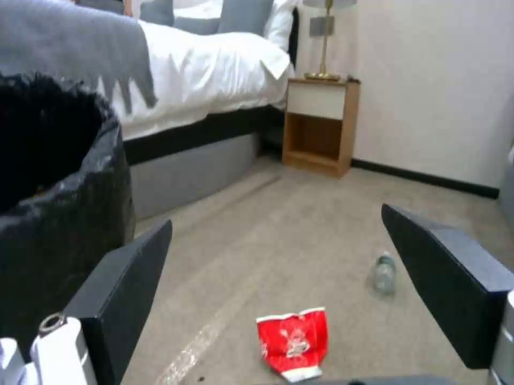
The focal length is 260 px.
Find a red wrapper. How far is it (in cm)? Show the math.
Location: (293, 339)
Opposite edges: (261, 352), (328, 341)
Size in pixels = sqrt((328 - 261)^2 + (352 - 341)^2) = 68 px
Physical size: about 14.8 cm
Distance = focal length * physical size / size in pixels = 260 * 14.8 / 68 = 56.6 cm
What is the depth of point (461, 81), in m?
1.478
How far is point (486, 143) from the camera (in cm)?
146.4
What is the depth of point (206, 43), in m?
1.128
